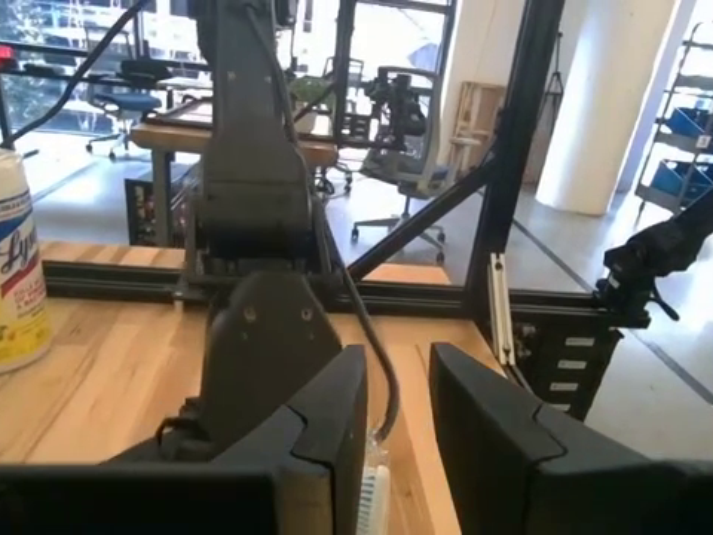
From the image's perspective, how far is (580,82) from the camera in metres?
4.115

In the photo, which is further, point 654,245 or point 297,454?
point 654,245

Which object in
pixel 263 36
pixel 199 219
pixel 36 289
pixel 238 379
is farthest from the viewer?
pixel 36 289

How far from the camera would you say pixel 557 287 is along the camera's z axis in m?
2.942

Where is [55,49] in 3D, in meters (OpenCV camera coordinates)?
(-2.494, -1.804, 3.969)

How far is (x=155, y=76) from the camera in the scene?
3.908m

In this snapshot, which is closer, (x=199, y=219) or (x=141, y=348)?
(x=199, y=219)

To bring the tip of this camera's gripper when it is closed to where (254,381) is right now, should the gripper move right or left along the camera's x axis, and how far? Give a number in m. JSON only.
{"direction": "left", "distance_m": 0.052}

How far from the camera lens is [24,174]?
45.7 centimetres

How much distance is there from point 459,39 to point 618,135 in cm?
160.1

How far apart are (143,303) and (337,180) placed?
339.3 centimetres

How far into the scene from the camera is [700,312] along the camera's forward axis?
117.87 inches

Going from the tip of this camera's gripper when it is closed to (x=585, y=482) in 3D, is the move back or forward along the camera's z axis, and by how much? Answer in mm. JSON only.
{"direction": "back", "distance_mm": 61}

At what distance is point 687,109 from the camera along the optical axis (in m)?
4.338

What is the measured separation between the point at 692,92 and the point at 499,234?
16.661 feet

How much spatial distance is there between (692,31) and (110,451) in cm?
549.1

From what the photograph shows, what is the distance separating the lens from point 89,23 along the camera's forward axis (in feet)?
13.038

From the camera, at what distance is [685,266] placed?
2.218 feet

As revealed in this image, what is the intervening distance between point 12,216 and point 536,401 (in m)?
0.516

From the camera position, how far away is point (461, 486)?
0.274 feet

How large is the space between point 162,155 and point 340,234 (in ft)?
5.252

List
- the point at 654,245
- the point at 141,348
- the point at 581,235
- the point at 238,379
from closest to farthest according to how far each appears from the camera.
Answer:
the point at 238,379 → the point at 141,348 → the point at 654,245 → the point at 581,235

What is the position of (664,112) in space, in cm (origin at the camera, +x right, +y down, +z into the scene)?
(291.4, -146.9, 451.0)

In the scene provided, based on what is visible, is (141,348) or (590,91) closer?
(141,348)

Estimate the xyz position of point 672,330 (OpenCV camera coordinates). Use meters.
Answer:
(1.798, 0.359, 2.709)

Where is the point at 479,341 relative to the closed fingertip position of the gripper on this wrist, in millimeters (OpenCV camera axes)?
(156, 80, 544)

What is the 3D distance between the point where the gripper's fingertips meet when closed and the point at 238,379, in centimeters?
10.4
